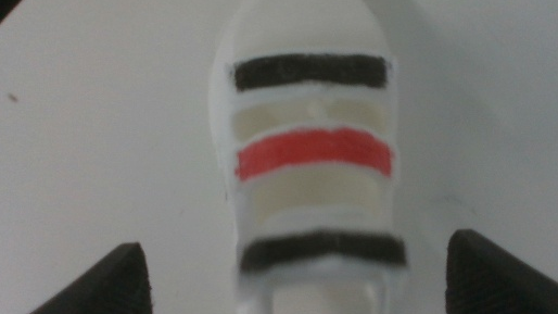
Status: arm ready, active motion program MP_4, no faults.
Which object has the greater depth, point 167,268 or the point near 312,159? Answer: point 167,268
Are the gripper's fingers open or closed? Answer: Open
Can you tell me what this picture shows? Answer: A blurry close-up shows a white object with a rounded end and black, cream and red bands on a pale surface, with dark gripper fingers at the lower corners.
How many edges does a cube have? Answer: 12 edges
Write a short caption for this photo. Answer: Banded white object between gripper fingers
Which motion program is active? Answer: MP_4
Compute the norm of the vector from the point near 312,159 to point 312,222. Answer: about 16 millimeters
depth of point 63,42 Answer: about 145 millimeters
